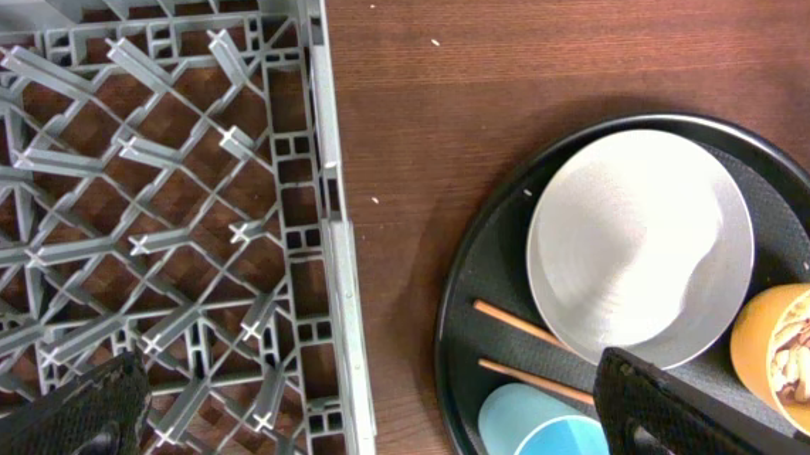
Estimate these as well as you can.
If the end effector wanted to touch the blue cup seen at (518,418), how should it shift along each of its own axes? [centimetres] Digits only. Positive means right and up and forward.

(9.3, -18.0, 13.9)

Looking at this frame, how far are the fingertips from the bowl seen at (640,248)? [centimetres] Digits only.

34.7

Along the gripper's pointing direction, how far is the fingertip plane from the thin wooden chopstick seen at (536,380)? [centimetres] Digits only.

19.4

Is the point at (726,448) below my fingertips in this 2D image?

yes

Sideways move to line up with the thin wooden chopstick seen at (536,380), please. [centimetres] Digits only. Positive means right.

12.6

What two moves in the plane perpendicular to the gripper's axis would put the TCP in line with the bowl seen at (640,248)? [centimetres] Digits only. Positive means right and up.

(21.3, -11.6)

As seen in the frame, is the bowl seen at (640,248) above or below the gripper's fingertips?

above

